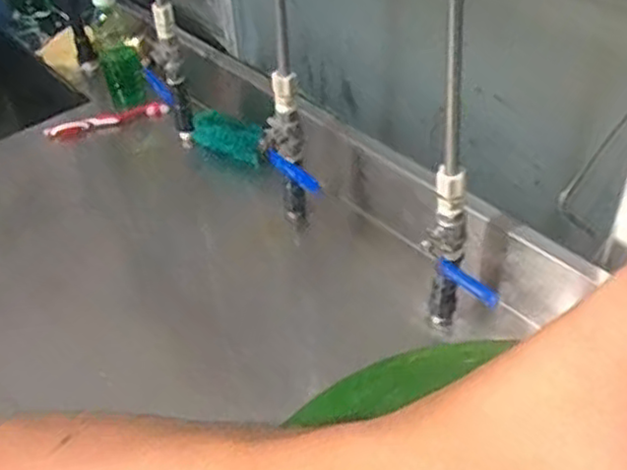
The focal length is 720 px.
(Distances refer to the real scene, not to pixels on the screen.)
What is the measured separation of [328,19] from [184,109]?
0.240 metres

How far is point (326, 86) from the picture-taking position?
3.285 feet

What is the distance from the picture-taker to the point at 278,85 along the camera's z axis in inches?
31.10

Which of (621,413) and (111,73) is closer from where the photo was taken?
(621,413)

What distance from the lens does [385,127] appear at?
90.8 cm

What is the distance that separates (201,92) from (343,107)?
0.252 meters

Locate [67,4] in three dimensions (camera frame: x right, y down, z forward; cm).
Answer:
(-42.1, -39.4, 123.1)

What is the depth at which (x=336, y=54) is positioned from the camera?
0.960 meters

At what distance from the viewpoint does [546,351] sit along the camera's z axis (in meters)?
0.150

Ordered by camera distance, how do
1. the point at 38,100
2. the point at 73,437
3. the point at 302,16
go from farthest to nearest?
the point at 38,100 > the point at 302,16 > the point at 73,437

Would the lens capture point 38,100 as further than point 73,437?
Yes

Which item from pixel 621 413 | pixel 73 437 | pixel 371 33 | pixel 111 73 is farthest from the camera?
pixel 111 73

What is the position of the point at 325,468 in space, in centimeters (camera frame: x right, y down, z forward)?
(0.3, 5.5, 16.8)

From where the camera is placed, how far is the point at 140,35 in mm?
1174

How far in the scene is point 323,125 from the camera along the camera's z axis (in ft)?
2.851

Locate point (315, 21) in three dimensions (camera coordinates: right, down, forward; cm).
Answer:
(0.3, -28.8, 96.9)

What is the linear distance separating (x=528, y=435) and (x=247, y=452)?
7.6 cm

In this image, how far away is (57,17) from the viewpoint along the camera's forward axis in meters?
1.284

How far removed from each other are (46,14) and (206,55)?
0.411 m

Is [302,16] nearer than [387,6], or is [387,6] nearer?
[387,6]

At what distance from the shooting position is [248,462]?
18.4cm

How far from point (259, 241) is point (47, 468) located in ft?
2.781

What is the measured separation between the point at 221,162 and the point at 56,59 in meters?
0.399
